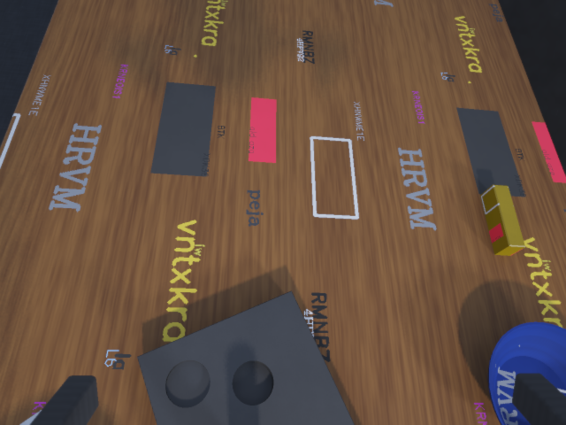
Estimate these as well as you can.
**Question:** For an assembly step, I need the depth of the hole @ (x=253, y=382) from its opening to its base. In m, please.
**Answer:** 0.010 m

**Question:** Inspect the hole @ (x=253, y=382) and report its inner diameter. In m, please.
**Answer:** 0.026 m

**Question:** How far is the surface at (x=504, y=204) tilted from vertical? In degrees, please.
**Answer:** 89 degrees

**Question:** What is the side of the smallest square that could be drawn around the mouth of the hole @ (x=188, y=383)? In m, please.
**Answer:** 0.027 m

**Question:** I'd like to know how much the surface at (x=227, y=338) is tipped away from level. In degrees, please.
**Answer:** 0 degrees

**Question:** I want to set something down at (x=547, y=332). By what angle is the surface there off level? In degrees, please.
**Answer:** 59 degrees

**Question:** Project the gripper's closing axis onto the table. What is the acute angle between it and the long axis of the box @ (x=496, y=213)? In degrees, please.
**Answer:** 89 degrees

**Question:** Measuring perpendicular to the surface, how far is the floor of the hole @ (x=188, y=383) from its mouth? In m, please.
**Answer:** 0.004 m

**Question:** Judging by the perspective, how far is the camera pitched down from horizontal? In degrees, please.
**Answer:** 62 degrees

